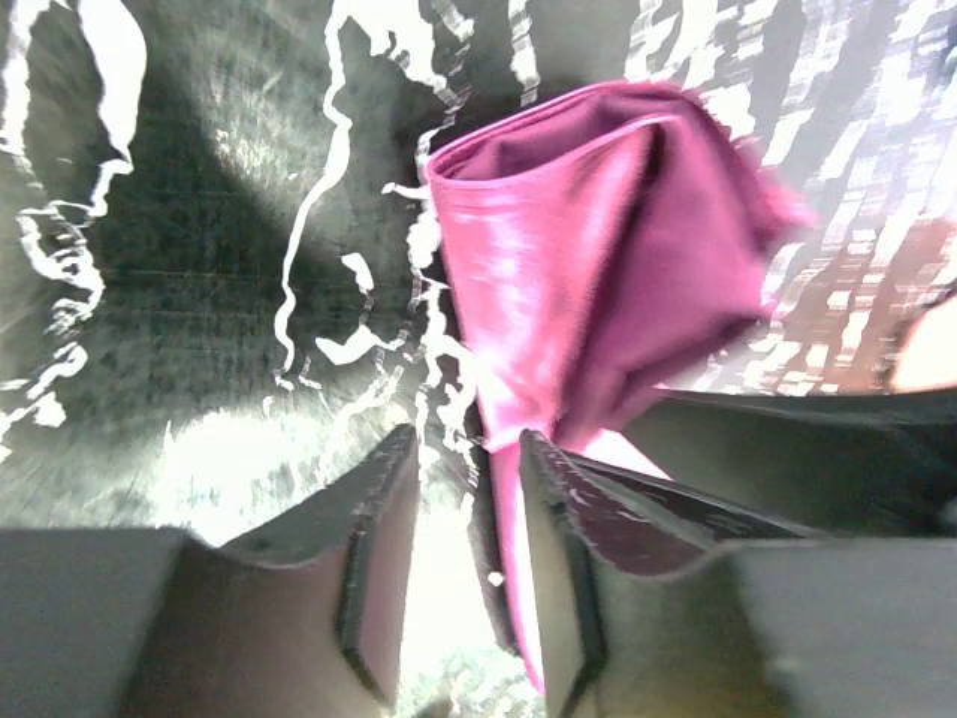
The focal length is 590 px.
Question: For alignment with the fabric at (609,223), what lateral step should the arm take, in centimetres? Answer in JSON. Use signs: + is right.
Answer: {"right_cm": 3.4}

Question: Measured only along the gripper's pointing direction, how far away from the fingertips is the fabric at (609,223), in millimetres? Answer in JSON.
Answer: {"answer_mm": 40}

